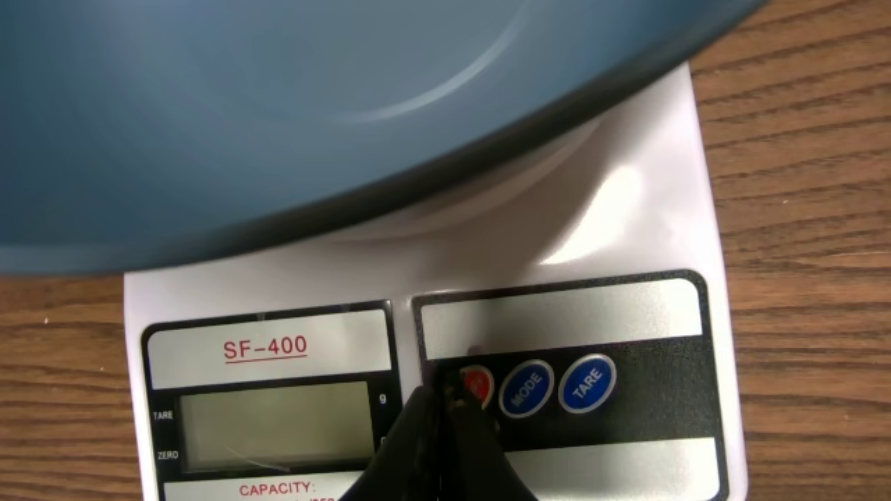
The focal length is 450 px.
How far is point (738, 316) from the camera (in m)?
0.12
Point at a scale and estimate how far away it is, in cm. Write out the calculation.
Location: (536, 283)
Endpoints: (128, 347), (724, 281)
Span in pixels = √((724 − 128)² + (347 − 281)²) = 600 px
True span ≈ 15.0 cm
Depth = focal length × true span ÷ span in pixels = 450 × 15.0 ÷ 600 = 11.2 cm
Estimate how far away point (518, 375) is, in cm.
10.8
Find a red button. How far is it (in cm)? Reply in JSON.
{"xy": [478, 377], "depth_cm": 10.9}
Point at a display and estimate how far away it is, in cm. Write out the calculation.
Location: (273, 429)
Endpoints: (274, 389), (280, 468)
Span in pixels = √((280 − 274)² + (468 − 389)²) = 79 px
True span ≈ 2.0 cm
Depth = focal length × true span ÷ span in pixels = 450 × 2.0 ÷ 79 = 11.4 cm
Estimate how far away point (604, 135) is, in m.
0.11
